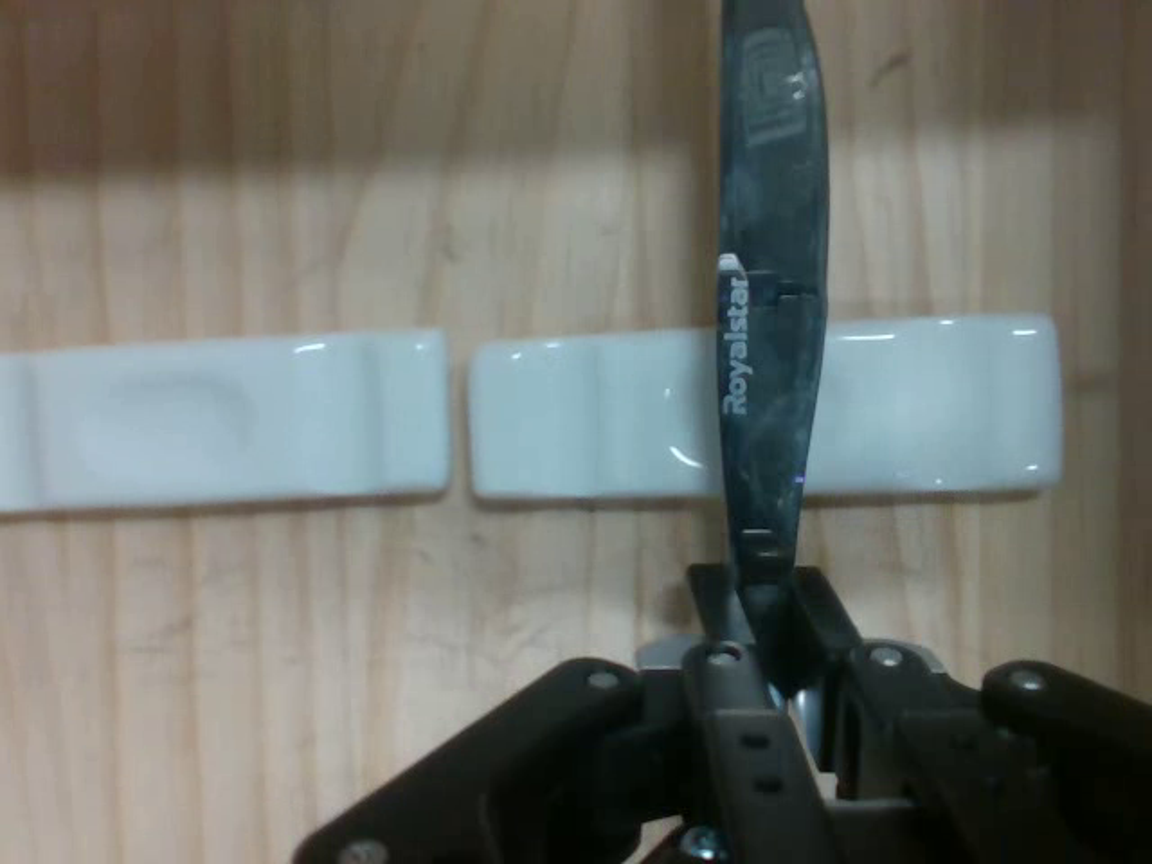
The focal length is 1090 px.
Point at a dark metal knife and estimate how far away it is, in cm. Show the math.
Position in the image: (773, 270)
Opposite edges: (716, 292), (824, 294)
Apparent span = sqrt((824 - 716)^2 + (294 - 292)^2) = 108 px
Actual span ≈ 1.8 cm
Distance from the camera = focal length * actual span / apparent span = 1090 * 1.8 / 108 = 18.2 cm
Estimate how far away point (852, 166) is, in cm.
22.6
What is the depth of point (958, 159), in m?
0.223
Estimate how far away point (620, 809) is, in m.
0.132
